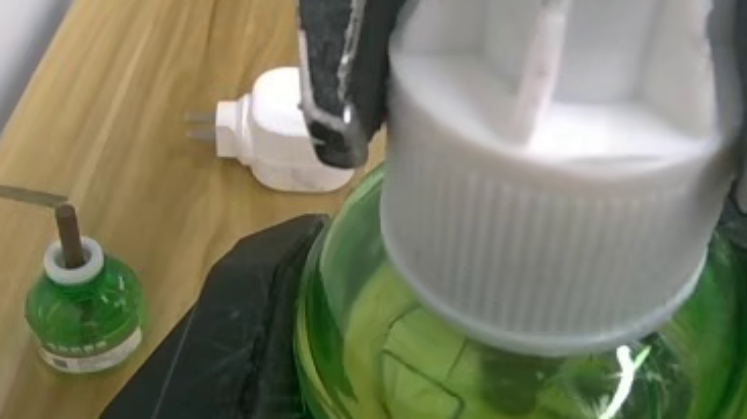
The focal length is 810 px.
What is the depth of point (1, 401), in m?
0.30
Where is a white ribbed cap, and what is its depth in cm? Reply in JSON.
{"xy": [570, 70], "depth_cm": 5.4}
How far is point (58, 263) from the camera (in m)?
0.30
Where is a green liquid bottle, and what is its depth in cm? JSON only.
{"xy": [520, 415], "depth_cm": 6.4}
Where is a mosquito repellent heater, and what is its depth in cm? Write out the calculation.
Location: (285, 127)
Opposite edges: (247, 92), (300, 193)
Apparent span = √((300 − 247)² + (193 − 92)²) = 114 px
True span ≈ 5.5 cm
Distance = focal length × true span / apparent span = 810 × 5.5 / 114 = 39.1 cm
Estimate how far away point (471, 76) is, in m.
0.06
